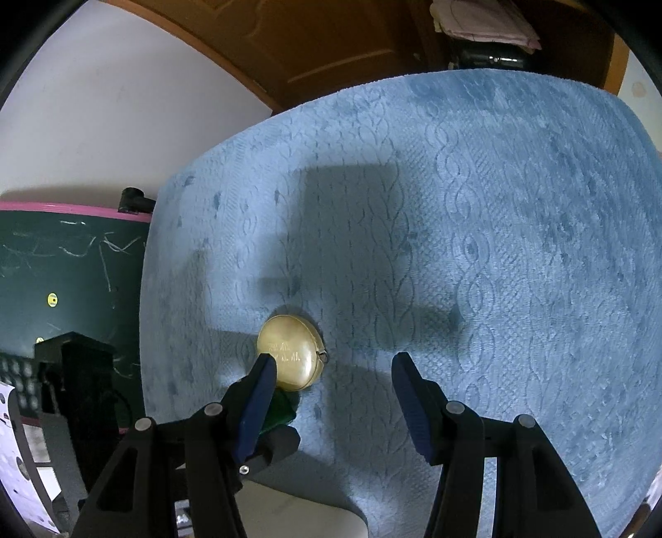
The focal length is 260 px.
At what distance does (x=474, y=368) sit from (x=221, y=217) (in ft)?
0.833

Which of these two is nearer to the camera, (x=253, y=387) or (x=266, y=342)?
(x=253, y=387)

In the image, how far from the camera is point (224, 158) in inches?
9.89

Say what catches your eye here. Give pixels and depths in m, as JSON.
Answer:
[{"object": "compact", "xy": [290, 356], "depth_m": 0.161}]

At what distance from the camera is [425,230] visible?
14.5cm

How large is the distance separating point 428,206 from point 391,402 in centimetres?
12.3

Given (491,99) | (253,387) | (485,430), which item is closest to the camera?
(485,430)

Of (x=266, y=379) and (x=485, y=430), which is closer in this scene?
(x=485, y=430)

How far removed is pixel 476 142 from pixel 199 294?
280 millimetres

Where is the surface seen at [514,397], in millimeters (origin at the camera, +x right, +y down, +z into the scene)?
(102, 60, 110)

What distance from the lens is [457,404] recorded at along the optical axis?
7.4 centimetres

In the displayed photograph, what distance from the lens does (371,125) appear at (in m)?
0.168

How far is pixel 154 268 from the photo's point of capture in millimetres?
305

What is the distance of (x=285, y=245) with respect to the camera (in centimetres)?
19.2

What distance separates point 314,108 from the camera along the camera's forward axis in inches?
7.75

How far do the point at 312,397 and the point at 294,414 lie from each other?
0.022 meters

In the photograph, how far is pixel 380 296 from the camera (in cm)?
15.5

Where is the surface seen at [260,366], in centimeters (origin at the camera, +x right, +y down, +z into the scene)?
(-3.3, 3.3, 10.6)
